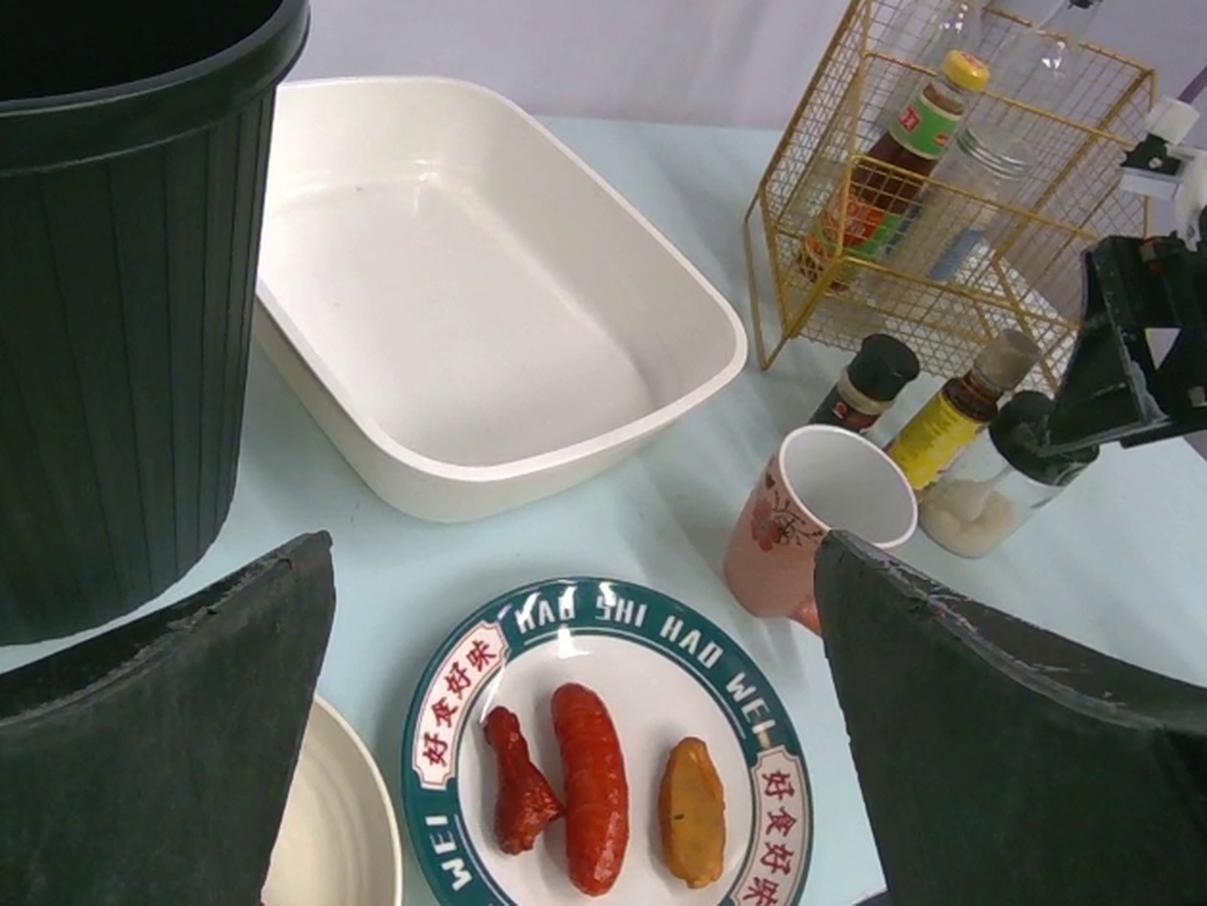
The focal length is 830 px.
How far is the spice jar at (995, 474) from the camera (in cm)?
53.8
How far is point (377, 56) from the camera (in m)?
0.71
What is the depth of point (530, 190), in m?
0.65
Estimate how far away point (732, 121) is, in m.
0.93
